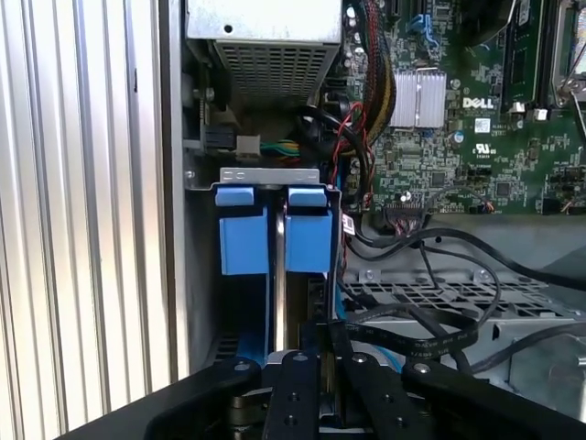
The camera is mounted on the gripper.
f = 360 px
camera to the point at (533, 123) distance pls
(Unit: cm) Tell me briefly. Maybe 30.4 cm.
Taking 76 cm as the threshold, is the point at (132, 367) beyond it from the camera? no
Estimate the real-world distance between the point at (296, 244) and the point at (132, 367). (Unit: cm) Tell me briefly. 25.0 cm
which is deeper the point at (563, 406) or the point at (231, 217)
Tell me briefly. The point at (563, 406), by depth.
